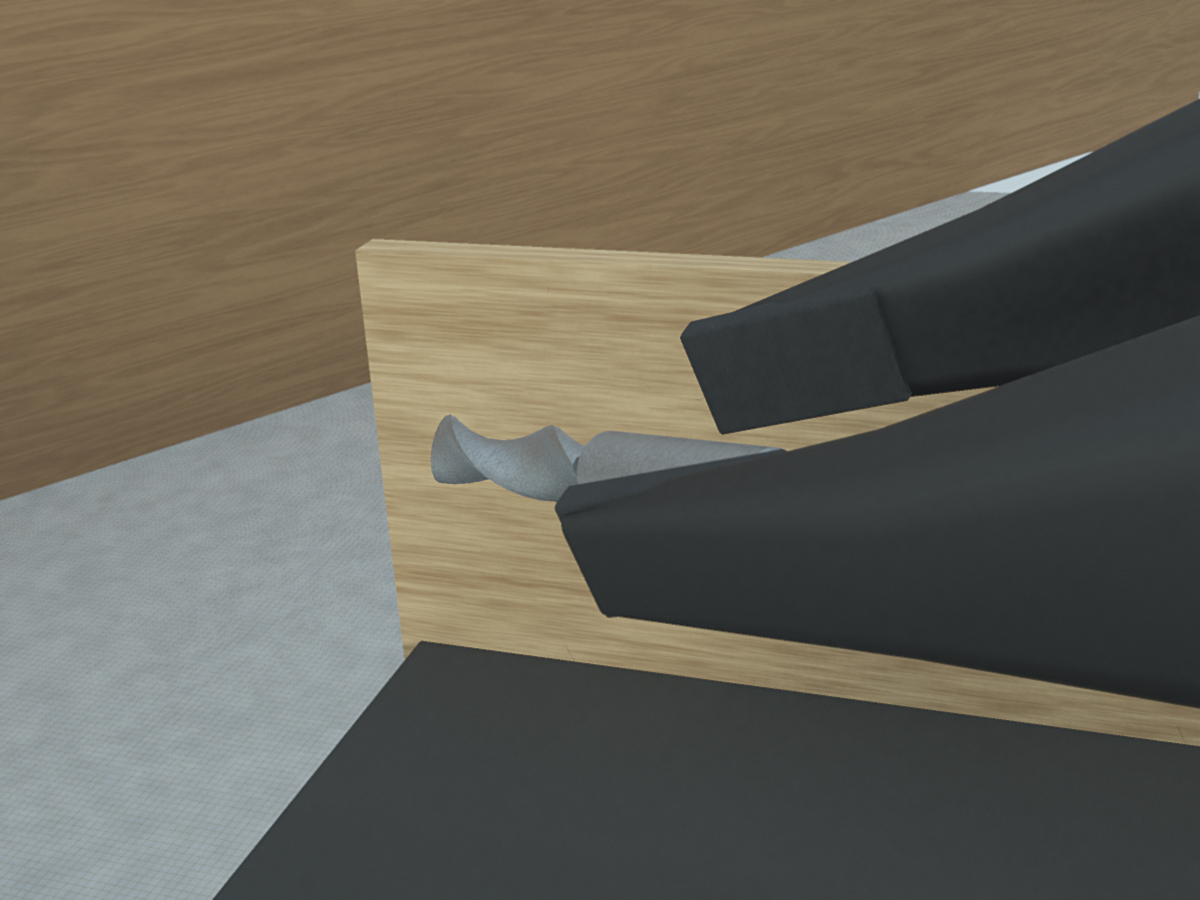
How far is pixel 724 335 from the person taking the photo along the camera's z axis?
0.804 feet

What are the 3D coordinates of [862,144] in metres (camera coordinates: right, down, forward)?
(0.727, -0.846, 4.133)

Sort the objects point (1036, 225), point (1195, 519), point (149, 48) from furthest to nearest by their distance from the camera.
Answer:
point (149, 48) > point (1036, 225) > point (1195, 519)

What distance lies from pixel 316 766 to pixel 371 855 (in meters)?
1.38

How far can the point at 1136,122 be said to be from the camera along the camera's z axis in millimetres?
4998

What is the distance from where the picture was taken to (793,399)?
9.70 inches

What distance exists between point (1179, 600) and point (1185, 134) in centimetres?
8.6

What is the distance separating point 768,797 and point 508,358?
9.83 inches

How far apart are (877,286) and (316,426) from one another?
2.92 metres

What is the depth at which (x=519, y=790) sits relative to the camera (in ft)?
2.35

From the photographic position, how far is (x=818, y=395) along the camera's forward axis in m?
0.24

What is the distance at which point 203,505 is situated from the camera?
9.077 ft

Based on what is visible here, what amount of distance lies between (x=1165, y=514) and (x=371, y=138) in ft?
10.15

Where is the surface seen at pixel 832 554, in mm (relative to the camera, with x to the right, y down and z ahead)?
(27, 12, 176)

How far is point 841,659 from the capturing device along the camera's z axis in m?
0.77

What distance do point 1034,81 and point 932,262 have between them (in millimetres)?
4651

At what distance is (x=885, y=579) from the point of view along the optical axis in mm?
173

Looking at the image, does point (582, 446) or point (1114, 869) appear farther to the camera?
point (1114, 869)

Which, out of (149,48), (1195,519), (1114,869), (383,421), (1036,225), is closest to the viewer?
(1195,519)

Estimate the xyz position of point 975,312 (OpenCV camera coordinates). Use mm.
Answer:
(57, -21, 228)

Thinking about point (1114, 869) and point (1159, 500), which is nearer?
point (1159, 500)

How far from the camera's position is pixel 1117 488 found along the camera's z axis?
0.489ft

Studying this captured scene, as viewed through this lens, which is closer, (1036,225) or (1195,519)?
(1195,519)
